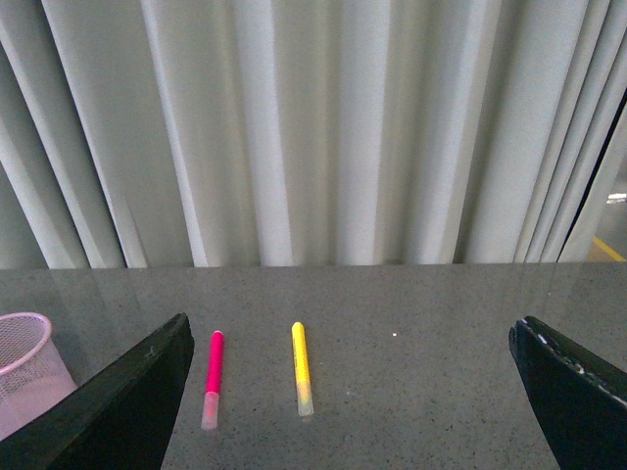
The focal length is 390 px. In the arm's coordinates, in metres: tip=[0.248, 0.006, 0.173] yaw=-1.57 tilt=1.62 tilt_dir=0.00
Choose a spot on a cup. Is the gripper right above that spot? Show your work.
Cup: at (29, 372)
Spot straight below the gripper: below the image
Gap right in the image ≈ -0.269 m
Gap up in the image ≈ 0.174 m
Image right, in the arm's axes = (cos(yaw), sin(yaw)) = (cos(-1.57), sin(-1.57)) = (0.001, -1.000)
Image up, in the arm's axes = (-sin(yaw), cos(yaw)) = (1.000, 0.001)
Move = gap right × image right + gap up × image up = -0.269 × (0.001, -1.000) + 0.174 × (1.000, 0.001) = (0.174, 0.269) m
Goal = tip + move = (0.248, 0.006) + (0.174, 0.269) = (0.422, 0.275) m
Distance to move = √(0.174² + 0.269²) = 0.320 m
Lined up (within 0.02 m)? 0.320 ≥ 0.02, so no
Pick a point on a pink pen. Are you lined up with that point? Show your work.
Pink pen: at (212, 377)
Spot straight below the gripper: below the image
Gap right in the image ≈ -0.132 m
Gap up in the image ≈ 0.241 m
Image right, in the arm's axes = (cos(yaw), sin(yaw)) = (cos(-1.57), sin(-1.57)) = (0.001, -1.000)
Image up, in the arm's axes = (-sin(yaw), cos(yaw)) = (1.000, 0.001)
Move = gap right × image right + gap up × image up = -0.132 × (0.001, -1.000) + 0.241 × (1.000, 0.001) = (0.241, 0.132) m
Goal = tip + move = (0.248, 0.006) + (0.241, 0.132) = (0.489, 0.138) m
Distance to move = √(0.241² + 0.132²) = 0.275 m
Lined up (within 0.02 m)? 0.275 ≥ 0.02, so no
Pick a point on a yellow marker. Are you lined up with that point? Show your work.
Yellow marker: at (302, 381)
Spot straight below the gripper: below the image
Gap right in the image ≈ -0.030 m
Gap up in the image ≈ 0.237 m
Image right, in the arm's axes = (cos(yaw), sin(yaw)) = (cos(-1.57), sin(-1.57)) = (0.001, -1.000)
Image up, in the arm's axes = (-sin(yaw), cos(yaw)) = (1.000, 0.001)
Move = gap right × image right + gap up × image up = -0.030 × (0.001, -1.000) + 0.237 × (1.000, 0.001) = (0.237, 0.030) m
Goal = tip + move = (0.248, 0.006) + (0.237, 0.030) = (0.485, 0.036) m
Distance to move = √(0.237² + 0.030²) = 0.239 m
Lined up (within 0.02 m)? 0.239 ≥ 0.02, so no
